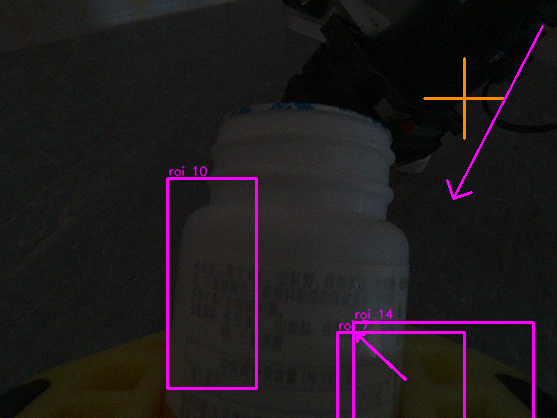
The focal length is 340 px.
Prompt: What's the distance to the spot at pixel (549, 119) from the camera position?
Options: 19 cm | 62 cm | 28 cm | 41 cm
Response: 41 cm

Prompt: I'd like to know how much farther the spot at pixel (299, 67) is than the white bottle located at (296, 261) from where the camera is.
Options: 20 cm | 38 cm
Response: 38 cm

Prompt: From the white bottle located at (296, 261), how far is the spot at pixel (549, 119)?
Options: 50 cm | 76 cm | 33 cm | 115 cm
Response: 50 cm

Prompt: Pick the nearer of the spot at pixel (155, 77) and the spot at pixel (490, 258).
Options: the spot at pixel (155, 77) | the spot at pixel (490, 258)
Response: the spot at pixel (490, 258)

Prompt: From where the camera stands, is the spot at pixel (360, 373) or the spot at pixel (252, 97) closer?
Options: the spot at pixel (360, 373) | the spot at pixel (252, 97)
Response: the spot at pixel (360, 373)

